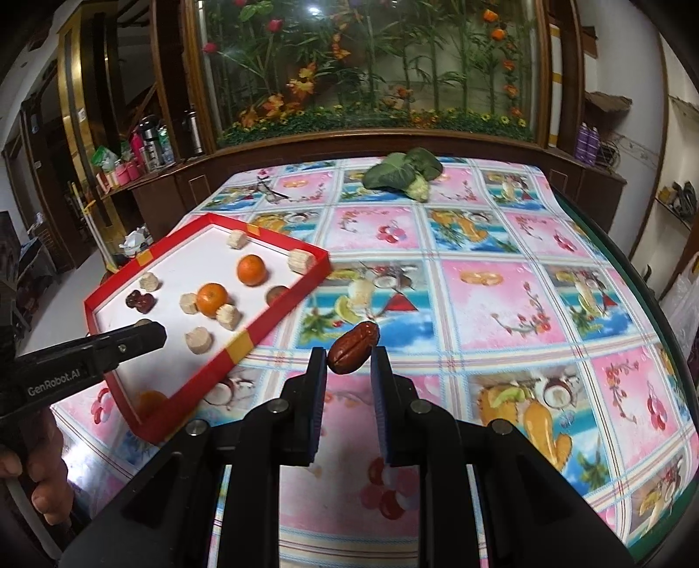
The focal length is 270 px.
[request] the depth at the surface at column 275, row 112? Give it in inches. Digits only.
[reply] 41.1
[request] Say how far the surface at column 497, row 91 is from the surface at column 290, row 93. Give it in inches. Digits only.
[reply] 38.9
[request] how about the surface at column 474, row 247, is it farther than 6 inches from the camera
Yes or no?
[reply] Yes
